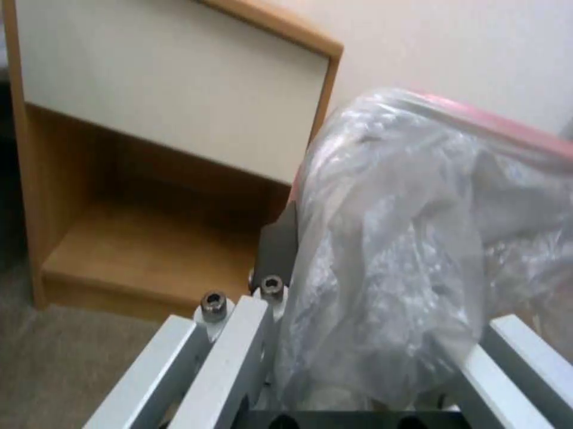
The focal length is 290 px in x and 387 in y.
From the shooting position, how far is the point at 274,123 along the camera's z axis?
1.340 feet

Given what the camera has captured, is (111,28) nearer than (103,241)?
Yes

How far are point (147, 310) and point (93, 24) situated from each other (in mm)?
357

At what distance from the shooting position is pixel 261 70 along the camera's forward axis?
1.238 ft

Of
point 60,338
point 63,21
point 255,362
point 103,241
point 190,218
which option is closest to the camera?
point 255,362

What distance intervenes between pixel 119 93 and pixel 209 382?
389mm

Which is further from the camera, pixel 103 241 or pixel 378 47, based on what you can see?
pixel 378 47

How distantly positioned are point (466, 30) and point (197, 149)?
69.2 centimetres

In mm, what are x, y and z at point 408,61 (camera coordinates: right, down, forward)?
(300, -289, 724)

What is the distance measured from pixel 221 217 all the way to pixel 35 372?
0.401m

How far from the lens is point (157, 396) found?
7.3cm

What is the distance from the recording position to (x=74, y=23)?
33.7 cm

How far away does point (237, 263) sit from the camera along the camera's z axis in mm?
632

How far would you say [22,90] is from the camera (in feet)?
1.182

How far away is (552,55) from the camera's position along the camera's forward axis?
75.4cm

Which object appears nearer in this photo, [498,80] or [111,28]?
[111,28]

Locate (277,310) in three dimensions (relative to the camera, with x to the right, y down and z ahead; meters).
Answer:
(-0.003, 0.024, 0.100)

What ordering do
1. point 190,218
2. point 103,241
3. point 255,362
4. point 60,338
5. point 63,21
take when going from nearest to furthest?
1. point 255,362
2. point 63,21
3. point 60,338
4. point 103,241
5. point 190,218

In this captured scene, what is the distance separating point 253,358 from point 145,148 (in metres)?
0.725

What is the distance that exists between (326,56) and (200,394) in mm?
364

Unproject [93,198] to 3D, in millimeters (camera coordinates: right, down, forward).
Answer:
(-411, -28, 615)

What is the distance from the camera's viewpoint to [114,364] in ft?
1.574

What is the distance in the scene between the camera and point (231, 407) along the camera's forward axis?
0.071 m
